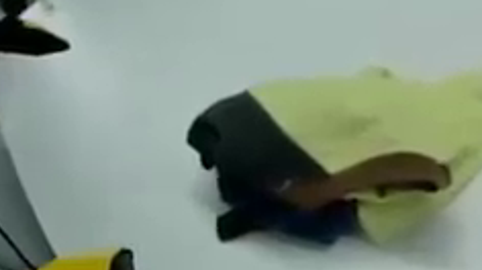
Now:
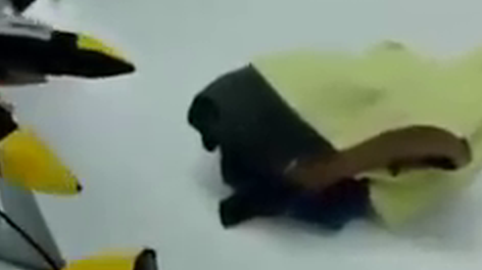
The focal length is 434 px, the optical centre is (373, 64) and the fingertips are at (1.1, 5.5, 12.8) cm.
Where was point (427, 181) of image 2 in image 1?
[412, 201]
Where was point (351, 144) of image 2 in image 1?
[342, 168]
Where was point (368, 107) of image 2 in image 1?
[359, 133]
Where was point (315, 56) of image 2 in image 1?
[308, 83]
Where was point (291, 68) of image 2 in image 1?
[285, 95]
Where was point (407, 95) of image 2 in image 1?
[395, 122]
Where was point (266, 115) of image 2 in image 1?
[262, 139]
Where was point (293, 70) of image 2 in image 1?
[287, 97]
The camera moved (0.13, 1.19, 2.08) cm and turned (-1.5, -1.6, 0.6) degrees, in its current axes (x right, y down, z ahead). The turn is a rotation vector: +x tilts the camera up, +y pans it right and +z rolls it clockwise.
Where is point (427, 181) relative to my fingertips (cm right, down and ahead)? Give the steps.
Same point in image 1: (412, 201)
Lens distortion: small
Without the rotation = (412, 201) rotated by (1.5, 1.6, -0.6) degrees = (425, 189)
Disparity in y = 189 - 181 = 8 px, too small to triangulate
Depth by eye ≈ 26.8 cm
Right of the camera ≈ 3.5 cm
Down from the camera ≈ 7.4 cm
Offset = (right, down, depth) - fingertips = (3.5, 7.4, 26.8) - (1.1, 5.5, 12.8) = (2.4, 1.9, 14.0) cm
Would the fingertips close on that exact spot? no
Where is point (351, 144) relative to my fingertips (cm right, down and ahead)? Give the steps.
Same point in image 1: (342, 168)
Lens distortion: too large to triangulate
Depth by eye ≈ 26.6 cm
Right of the camera = (x - centre x) × depth / focal length = (351 - 373) × 26.6 / 434 = -1.3 cm
Down from the camera = (y - centre y) × depth / focal length = (144 - 64) × 26.6 / 434 = 4.9 cm
Offset = (right, down, depth) - fingertips = (-1.3, 4.9, 26.6) - (1.1, 5.5, 12.8) = (-2.4, -0.6, 13.8) cm
Would the fingertips close on that exact spot? no
